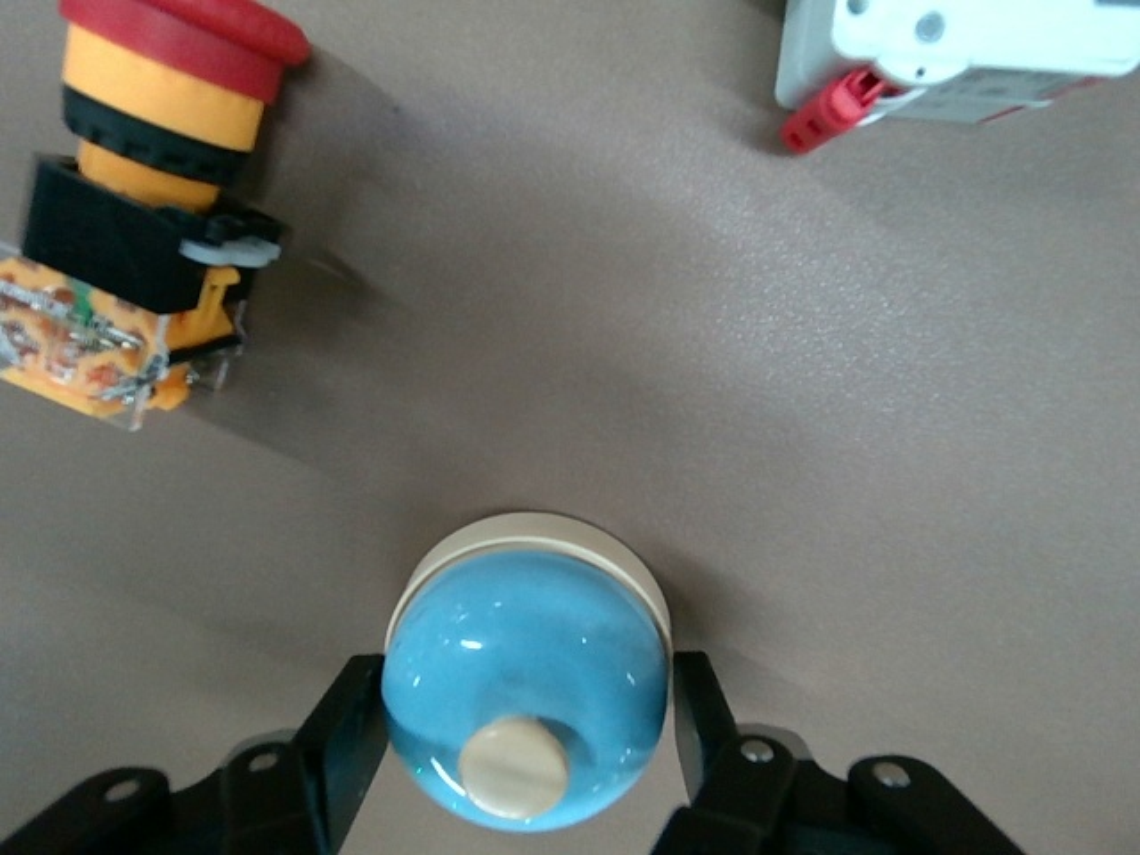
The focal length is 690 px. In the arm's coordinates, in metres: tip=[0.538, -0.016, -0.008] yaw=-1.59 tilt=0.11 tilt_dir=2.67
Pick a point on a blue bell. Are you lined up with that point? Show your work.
Blue bell: at (526, 686)
Where the gripper would land: (528, 681)
Offset right in the image ≈ 0.005 m
Offset up in the image ≈ 0.023 m
Image right, in the arm's axes = (cos(yaw), sin(yaw)) = (cos(-1.59), sin(-1.59)) = (-0.019, -1.000)
Image up, in the arm's axes = (-sin(yaw), cos(yaw)) = (1.000, -0.019)
Move = offset right × image right + offset up × image up = 0.005 × (-0.019, -1.000) + 0.023 × (1.000, -0.019) = (0.023, -0.005) m
Target = tip + move = (0.538, -0.016) + (0.023, -0.005) = (0.561, -0.021) m
Length of the move = √(0.023² + (-0.005)²) = 0.024 m
Lined up (within 0.02 m)? 0.024 ≥ 0.02, so no
